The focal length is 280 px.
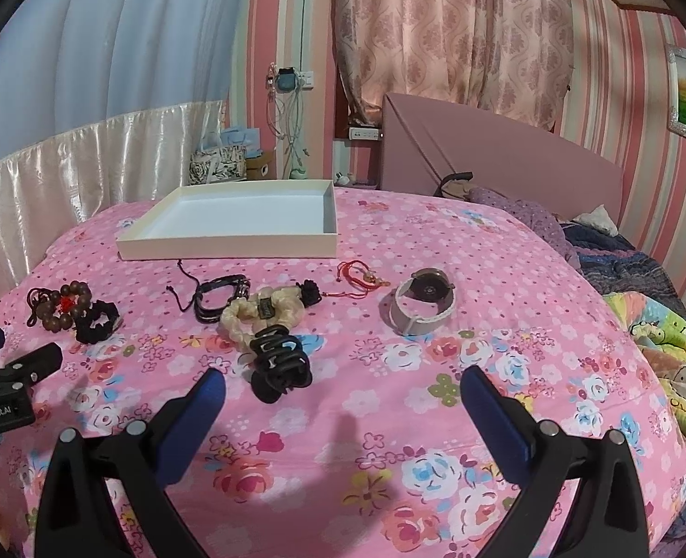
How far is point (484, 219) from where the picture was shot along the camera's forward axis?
50.9cm

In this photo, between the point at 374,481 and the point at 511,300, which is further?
the point at 511,300

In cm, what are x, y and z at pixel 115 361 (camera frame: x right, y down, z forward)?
(-21.9, 7.8, 19.9)

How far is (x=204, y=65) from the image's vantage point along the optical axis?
0.76 metres

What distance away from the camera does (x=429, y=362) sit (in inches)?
9.07

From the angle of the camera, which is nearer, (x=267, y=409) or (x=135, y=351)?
(x=267, y=409)

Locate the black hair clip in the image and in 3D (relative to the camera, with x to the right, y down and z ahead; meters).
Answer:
(279, 364), at (-0.042, 0.055, 0.176)

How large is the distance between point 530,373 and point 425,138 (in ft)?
4.26

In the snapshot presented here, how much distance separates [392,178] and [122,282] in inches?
48.96

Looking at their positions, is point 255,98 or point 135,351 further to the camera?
point 255,98

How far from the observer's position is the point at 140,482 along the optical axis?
0.04 m

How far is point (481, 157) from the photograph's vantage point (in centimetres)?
127.3

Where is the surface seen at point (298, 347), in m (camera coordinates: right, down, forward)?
(-0.031, 0.047, 0.192)

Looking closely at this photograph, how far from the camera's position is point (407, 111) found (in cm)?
117.5

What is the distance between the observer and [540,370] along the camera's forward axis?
0.709ft

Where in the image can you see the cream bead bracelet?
(257, 311)

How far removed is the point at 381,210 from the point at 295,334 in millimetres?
313

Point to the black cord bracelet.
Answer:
(219, 297)

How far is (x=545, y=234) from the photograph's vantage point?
942mm

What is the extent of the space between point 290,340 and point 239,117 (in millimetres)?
1437
